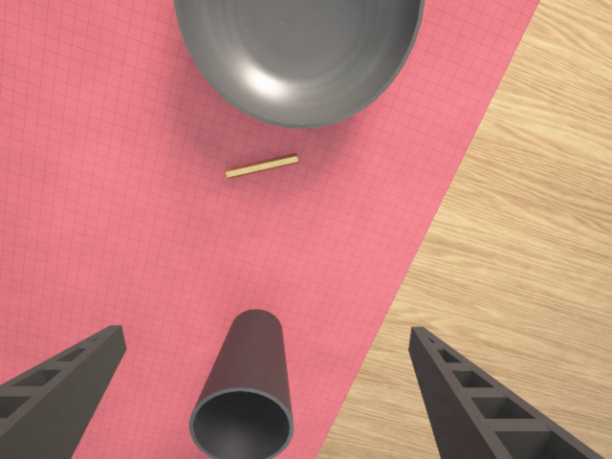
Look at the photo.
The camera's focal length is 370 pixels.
Input: Give me the depth of the bowl at (299, 54).
Output: 27.9 cm
Input: Give me the depth of the cup at (246, 412).
Output: 31.3 cm
Input: Give me the depth of pixel (540, 325).
Output: 148.1 cm
Input: Give me the depth of pixel (139, 305).
Output: 35.6 cm
Input: Give me the depth of pixel (478, 349).
Output: 151.3 cm
Input: Give me the depth of pixel (541, 222).
Output: 132.3 cm
Input: pixel (133, 219) further than 80 cm from cam
Output: no
Input: Tell me how far into the scene pixel (537, 1) sits, measured from the camera.
Output: 27.6 cm
